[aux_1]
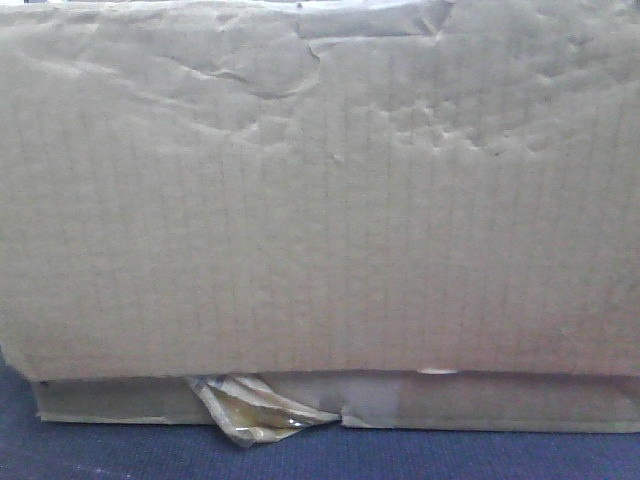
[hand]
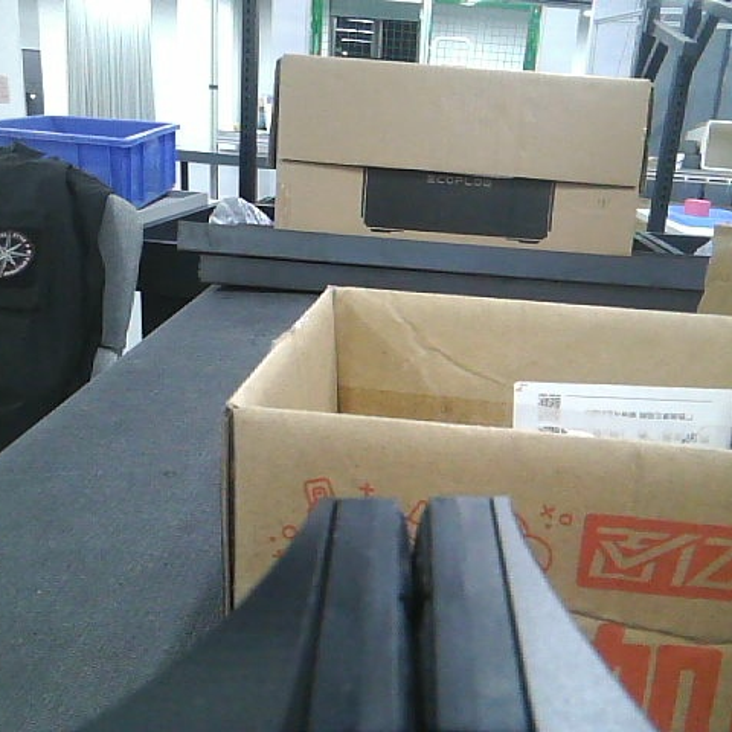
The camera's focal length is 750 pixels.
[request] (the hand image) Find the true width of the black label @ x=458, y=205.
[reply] 0.07 metres
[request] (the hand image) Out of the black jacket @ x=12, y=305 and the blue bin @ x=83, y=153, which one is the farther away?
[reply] the blue bin
